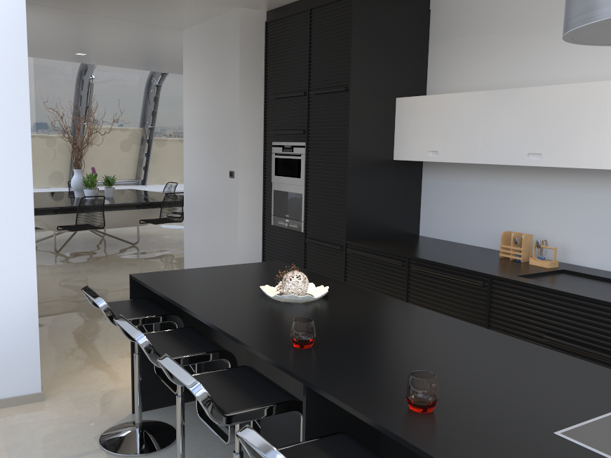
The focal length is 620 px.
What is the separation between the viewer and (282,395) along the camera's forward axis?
219cm

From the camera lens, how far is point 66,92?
37.8ft

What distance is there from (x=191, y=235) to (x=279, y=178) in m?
1.78

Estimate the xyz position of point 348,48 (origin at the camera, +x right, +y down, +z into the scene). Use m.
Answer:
(0.34, -1.43, 4.97)

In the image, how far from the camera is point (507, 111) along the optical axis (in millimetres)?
4273

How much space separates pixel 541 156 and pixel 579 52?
2.51 ft

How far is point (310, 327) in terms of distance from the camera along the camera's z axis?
7.67 ft

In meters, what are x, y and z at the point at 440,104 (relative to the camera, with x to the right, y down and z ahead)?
(1.03, -0.96, 4.80)

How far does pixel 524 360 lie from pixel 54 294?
5.55 metres

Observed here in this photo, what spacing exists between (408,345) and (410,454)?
0.45 meters

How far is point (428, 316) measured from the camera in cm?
285

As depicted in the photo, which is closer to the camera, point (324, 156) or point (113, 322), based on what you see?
point (113, 322)

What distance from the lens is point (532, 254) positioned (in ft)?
15.0

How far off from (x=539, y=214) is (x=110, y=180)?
707 cm

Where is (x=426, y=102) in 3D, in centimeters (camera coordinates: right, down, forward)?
(95, -100, 492)

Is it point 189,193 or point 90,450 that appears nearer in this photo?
point 90,450

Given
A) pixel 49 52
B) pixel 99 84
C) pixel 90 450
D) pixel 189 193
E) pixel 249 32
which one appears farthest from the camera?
pixel 99 84

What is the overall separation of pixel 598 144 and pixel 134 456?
3172 mm

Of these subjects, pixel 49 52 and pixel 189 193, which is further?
pixel 49 52

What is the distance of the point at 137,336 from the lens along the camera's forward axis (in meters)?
2.49

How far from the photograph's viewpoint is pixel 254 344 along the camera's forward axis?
7.86 feet

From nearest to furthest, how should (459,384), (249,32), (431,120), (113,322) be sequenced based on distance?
(459,384), (113,322), (431,120), (249,32)

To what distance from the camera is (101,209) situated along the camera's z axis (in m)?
8.69
